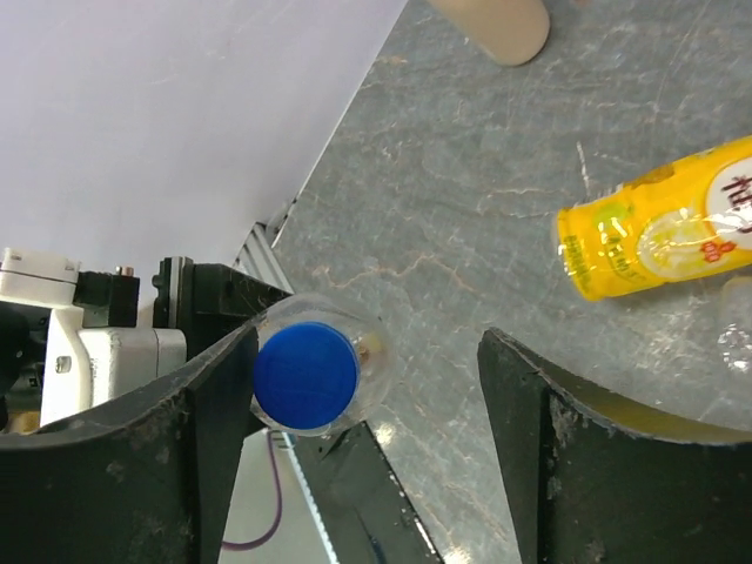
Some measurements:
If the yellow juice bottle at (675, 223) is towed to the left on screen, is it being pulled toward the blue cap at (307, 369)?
yes
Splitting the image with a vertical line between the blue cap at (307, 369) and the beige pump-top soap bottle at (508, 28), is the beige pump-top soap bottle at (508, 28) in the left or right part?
right
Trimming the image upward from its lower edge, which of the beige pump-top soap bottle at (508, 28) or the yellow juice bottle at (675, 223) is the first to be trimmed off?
the yellow juice bottle
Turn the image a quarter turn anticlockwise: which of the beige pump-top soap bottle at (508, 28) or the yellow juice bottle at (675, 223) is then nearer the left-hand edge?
the beige pump-top soap bottle
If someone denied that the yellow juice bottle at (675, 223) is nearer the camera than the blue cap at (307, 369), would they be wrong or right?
right
